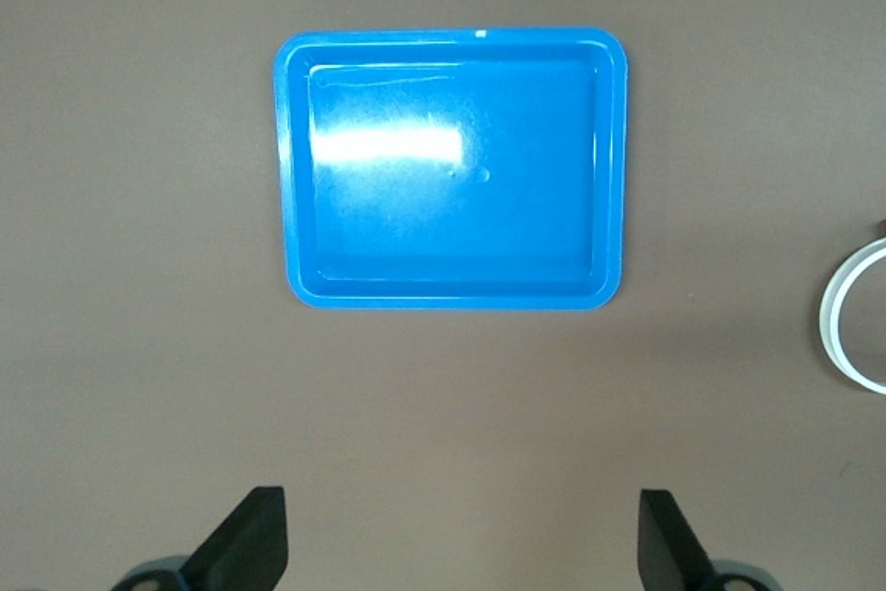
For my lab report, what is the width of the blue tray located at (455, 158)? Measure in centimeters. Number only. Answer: 33.1
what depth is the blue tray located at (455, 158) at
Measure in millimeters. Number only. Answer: 599
